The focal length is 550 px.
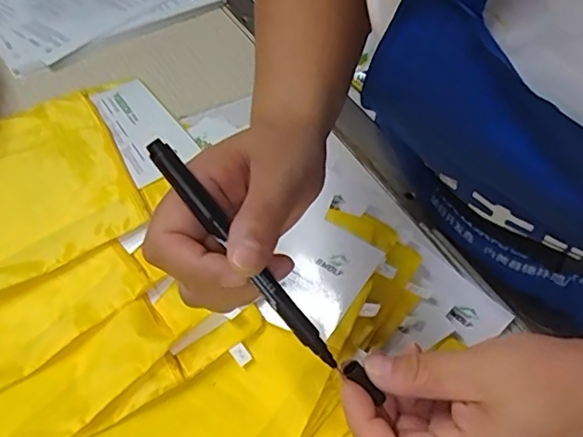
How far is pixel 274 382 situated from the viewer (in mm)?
382

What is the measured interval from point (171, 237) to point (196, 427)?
188 millimetres

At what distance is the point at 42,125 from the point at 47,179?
4.45 inches

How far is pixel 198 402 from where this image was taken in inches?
15.07

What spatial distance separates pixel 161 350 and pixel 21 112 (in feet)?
1.224

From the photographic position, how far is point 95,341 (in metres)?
0.399

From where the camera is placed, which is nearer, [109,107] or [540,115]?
[540,115]

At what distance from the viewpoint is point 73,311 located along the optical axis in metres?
0.419

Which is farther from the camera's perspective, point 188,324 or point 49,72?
point 49,72

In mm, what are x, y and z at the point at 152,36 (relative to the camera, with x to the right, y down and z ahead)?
(-184, -240, 732)

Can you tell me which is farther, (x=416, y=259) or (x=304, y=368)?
(x=416, y=259)

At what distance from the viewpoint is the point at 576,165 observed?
21.3 cm

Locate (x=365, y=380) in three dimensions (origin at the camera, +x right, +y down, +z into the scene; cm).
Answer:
(3.5, 7.6, 25.5)

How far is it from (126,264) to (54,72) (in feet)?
1.204

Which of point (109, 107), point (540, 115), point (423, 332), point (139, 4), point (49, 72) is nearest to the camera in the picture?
point (540, 115)

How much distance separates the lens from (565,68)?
0.219 m

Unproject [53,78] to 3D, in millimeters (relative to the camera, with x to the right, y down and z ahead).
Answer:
(-289, -170, 678)

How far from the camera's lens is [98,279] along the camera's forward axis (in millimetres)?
432

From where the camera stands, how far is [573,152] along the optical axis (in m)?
0.209

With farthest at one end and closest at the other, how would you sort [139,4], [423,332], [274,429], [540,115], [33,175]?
[139,4], [33,175], [423,332], [274,429], [540,115]

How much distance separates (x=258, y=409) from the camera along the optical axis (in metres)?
0.373

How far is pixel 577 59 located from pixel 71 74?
60.9cm

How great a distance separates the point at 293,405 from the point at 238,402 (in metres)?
0.038
